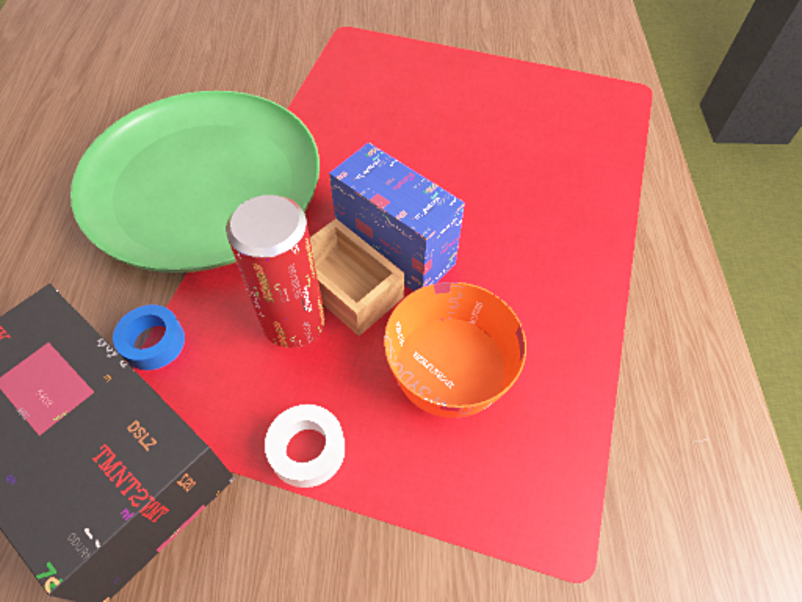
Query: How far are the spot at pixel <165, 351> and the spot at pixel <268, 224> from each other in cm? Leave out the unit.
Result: 15.7
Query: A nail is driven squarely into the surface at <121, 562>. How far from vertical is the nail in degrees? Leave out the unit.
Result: 90
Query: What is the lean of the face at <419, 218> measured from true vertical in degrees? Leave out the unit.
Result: 90
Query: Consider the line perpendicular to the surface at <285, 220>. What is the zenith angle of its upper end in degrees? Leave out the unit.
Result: 0
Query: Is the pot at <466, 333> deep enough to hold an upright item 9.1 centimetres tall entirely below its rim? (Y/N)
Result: N
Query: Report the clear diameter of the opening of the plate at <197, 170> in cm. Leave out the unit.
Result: 22.8
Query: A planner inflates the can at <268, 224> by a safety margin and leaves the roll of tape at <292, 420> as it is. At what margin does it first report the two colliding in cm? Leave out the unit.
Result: 5.7
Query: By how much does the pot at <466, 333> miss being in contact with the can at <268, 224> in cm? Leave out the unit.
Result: 5.8
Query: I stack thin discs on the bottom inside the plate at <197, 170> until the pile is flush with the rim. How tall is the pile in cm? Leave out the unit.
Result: 2.1
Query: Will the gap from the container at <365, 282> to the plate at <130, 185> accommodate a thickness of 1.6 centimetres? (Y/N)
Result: Y
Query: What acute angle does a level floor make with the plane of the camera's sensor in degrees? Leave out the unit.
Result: 32
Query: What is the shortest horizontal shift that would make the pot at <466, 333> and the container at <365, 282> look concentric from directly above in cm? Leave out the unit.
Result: 11.5
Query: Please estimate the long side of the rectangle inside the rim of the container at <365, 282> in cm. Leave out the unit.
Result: 7.0
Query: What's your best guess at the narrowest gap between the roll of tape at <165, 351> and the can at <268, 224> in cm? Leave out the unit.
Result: 6.4
